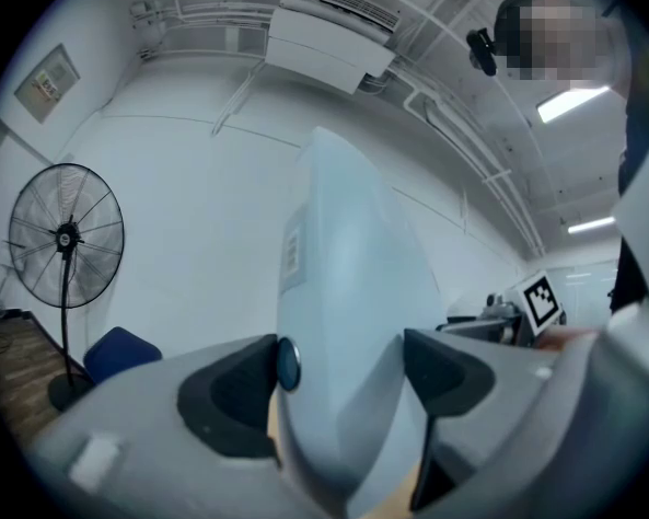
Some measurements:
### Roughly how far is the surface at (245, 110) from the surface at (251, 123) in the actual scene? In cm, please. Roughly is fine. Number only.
19

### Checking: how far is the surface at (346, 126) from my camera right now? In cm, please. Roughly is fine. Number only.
122

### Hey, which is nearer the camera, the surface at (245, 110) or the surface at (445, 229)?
surface at (245, 110)

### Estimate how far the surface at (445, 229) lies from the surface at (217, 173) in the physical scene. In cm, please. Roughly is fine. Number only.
204

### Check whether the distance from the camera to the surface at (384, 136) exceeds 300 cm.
No.

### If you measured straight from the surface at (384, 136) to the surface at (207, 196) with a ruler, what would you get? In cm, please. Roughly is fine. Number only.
164

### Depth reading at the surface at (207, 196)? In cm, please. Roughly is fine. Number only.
85

